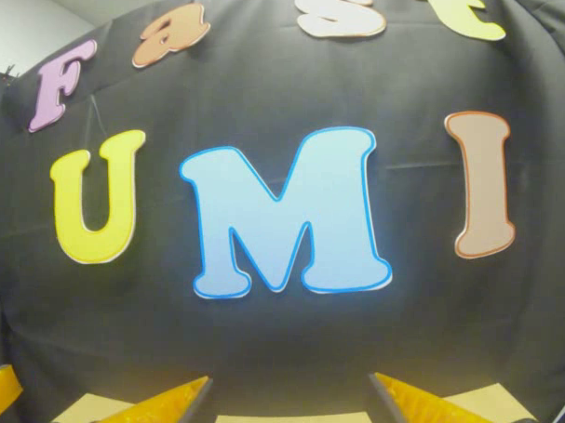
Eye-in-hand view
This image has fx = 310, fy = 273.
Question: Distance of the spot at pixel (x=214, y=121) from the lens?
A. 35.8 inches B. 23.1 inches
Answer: B

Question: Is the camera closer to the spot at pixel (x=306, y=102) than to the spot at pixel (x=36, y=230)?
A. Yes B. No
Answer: A

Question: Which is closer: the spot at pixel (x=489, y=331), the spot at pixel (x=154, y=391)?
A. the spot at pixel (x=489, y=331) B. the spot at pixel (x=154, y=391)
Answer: A

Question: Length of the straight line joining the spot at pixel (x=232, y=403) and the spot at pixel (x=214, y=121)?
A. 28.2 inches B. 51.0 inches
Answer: A

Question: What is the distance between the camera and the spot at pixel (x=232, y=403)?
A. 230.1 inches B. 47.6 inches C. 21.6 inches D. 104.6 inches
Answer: C

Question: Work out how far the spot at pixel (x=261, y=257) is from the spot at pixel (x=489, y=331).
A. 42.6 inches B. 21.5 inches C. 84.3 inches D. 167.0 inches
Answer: B

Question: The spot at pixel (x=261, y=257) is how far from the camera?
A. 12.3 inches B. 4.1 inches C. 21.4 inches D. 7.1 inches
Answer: C

